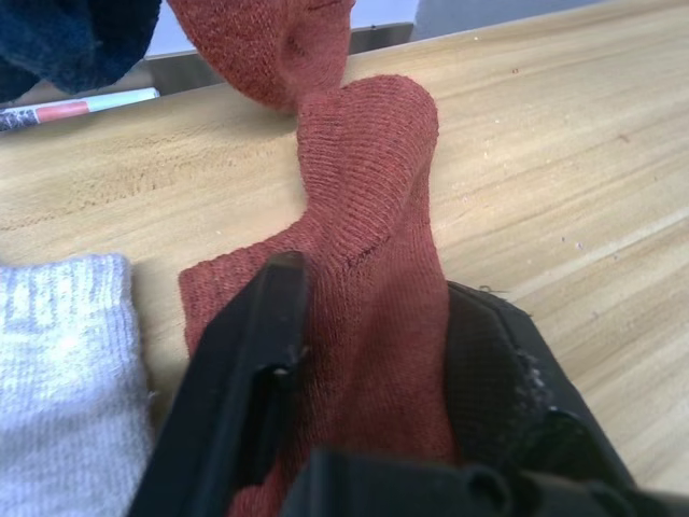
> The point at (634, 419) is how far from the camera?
10.3 cm
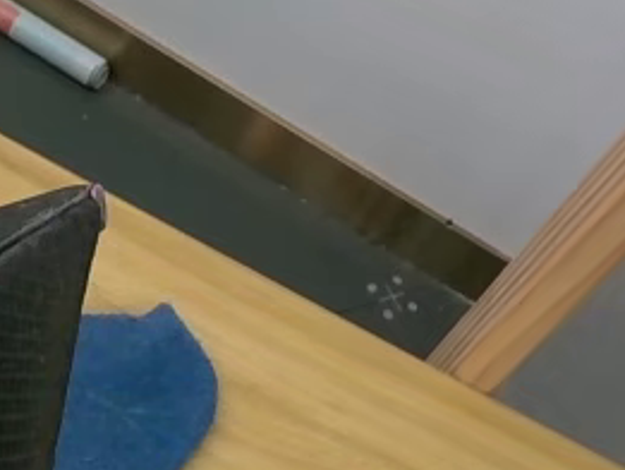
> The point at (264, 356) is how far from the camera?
38.3 cm
